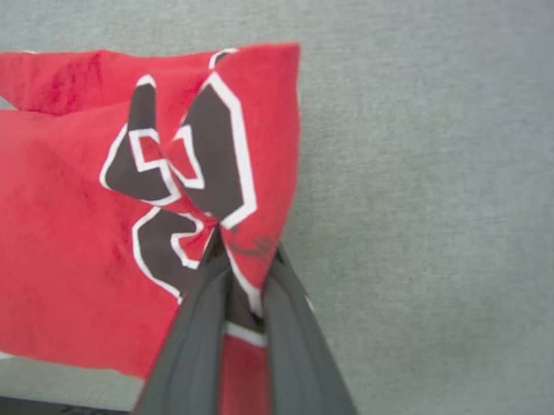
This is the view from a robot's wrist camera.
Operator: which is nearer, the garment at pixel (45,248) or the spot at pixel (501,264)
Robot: The garment at pixel (45,248) is the nearer one.
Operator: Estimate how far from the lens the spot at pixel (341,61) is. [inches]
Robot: Close to 6.3 in.
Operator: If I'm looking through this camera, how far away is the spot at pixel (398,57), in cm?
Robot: The spot at pixel (398,57) sits about 16.2 cm away.
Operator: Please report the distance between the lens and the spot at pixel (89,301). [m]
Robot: 0.136 m from the camera.
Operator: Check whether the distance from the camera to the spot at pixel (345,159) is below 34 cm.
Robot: Yes
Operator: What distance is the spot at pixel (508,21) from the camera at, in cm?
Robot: It's about 16.7 cm away.
